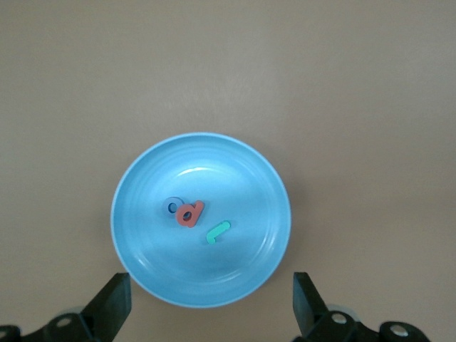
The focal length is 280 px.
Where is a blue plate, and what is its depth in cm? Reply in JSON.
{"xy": [212, 169], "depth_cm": 32.4}
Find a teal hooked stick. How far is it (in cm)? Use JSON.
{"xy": [225, 224], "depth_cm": 32.4}
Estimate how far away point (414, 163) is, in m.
0.343
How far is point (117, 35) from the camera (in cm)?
30.9
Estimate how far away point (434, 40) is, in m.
0.331
